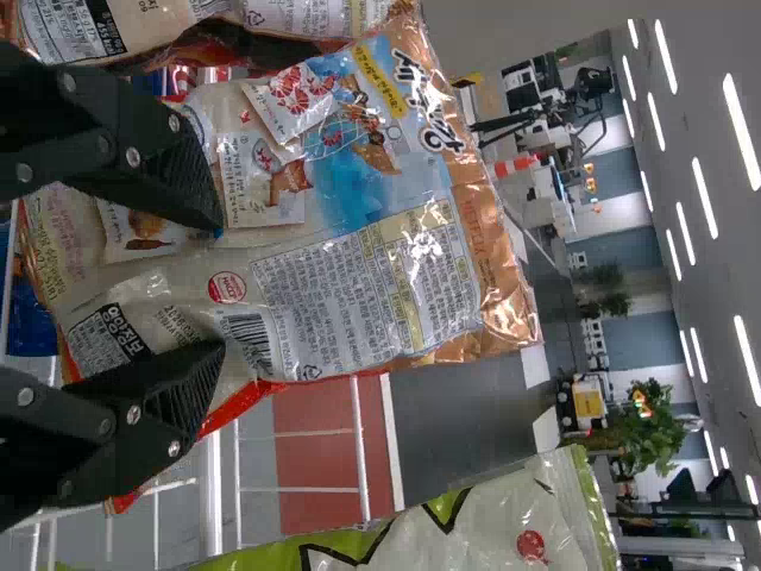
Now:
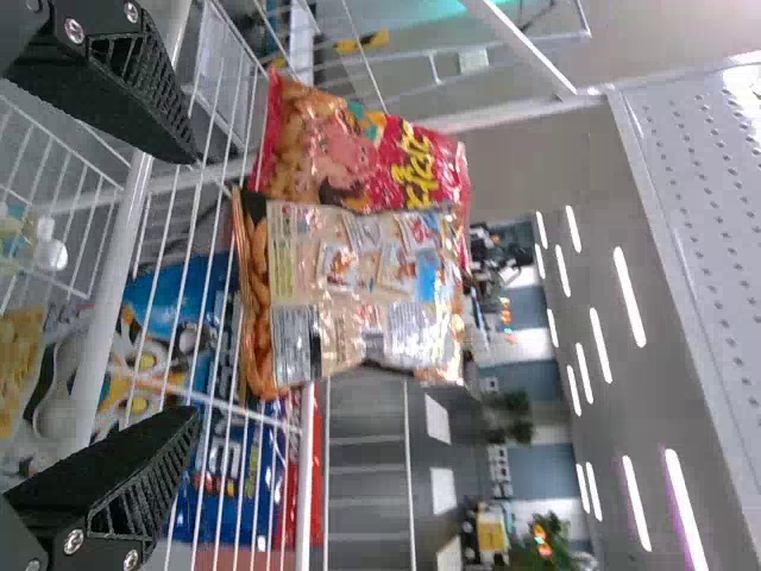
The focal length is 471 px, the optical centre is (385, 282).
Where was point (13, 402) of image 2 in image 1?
out of view
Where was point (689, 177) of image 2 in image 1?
out of view
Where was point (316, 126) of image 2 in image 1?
out of view
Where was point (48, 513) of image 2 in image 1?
on the gripper
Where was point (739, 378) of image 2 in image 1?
out of view
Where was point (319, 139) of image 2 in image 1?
out of view
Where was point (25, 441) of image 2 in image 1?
out of view
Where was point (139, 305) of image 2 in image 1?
out of view
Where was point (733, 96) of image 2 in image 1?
out of view
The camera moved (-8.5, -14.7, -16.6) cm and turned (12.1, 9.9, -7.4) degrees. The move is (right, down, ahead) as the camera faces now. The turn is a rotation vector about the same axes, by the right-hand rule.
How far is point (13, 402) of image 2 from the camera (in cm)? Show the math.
Match in image 1: out of view, so can't triangulate
Estimated depth ≈ 39.6 cm
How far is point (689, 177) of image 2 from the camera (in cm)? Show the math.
Match in image 1: out of view, so can't triangulate
Estimated depth ≈ 45.2 cm
